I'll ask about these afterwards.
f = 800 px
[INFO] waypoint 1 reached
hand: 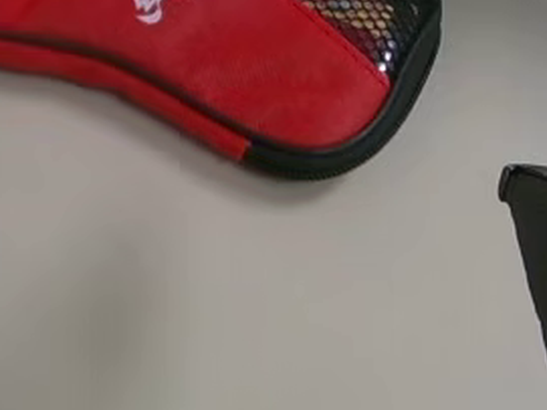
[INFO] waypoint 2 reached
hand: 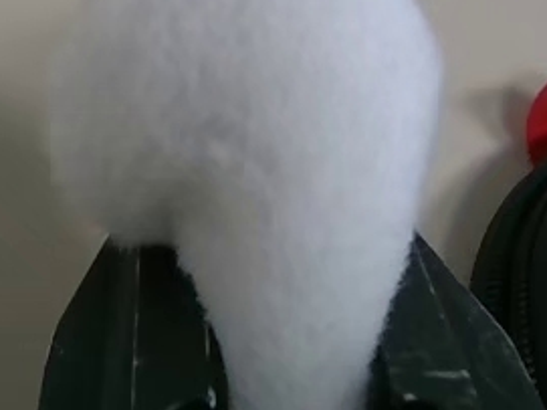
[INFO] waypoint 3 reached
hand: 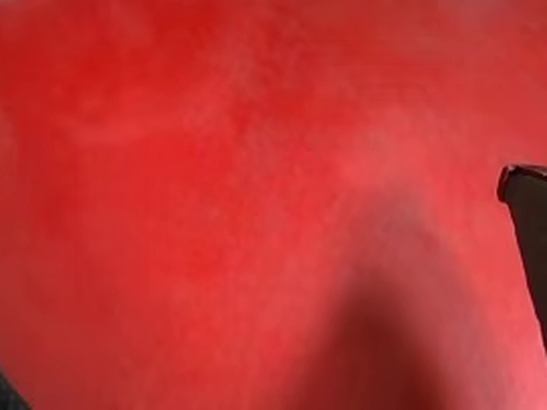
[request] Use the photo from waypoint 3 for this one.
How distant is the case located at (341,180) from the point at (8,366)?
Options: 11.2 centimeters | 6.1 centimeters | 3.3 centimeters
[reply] 6.1 centimeters
